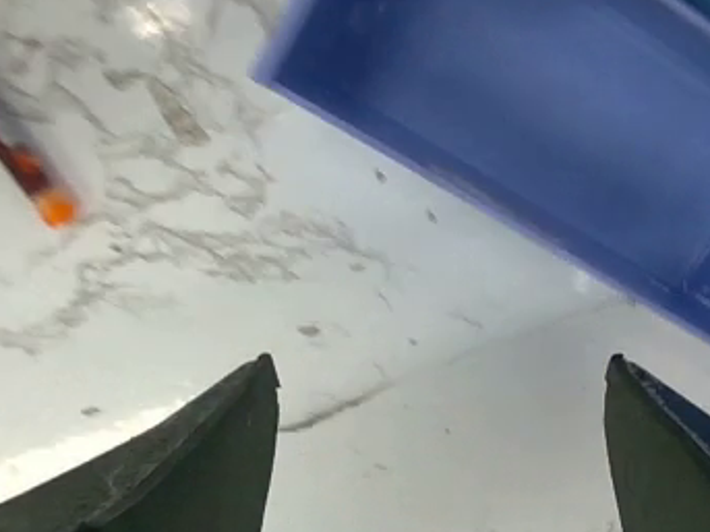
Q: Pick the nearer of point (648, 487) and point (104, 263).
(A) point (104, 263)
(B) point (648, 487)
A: B
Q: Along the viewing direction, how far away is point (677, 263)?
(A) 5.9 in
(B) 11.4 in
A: B
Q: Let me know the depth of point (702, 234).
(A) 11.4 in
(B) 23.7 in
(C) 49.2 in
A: A
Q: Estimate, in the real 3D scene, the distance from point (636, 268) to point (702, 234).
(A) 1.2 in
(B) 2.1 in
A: A
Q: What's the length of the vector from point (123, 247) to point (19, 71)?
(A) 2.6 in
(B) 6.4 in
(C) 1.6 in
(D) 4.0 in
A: A
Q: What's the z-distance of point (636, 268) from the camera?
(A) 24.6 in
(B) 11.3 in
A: B
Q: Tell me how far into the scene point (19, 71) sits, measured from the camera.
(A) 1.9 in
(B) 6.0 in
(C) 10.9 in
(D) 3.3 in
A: C
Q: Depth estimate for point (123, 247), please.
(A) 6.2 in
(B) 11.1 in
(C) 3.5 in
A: B
